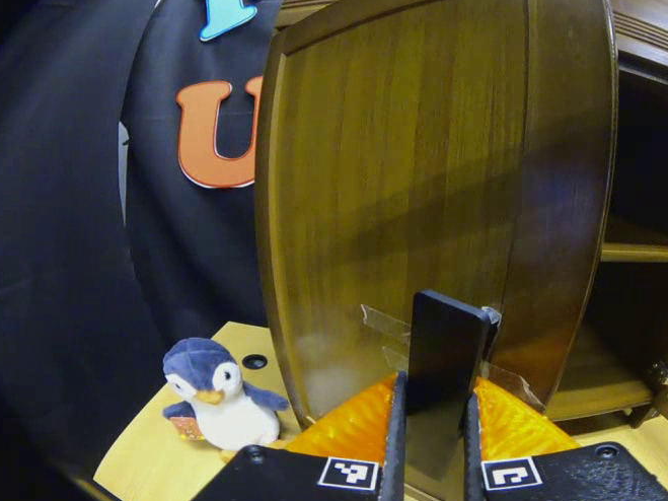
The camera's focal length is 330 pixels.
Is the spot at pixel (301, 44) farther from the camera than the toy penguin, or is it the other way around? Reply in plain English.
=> The toy penguin is further.
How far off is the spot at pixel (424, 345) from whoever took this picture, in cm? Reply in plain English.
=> It's roughly 11.3 centimeters from the lens.
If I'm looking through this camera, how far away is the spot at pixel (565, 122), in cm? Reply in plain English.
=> Roughly 8.2 centimeters from the viewpoint.
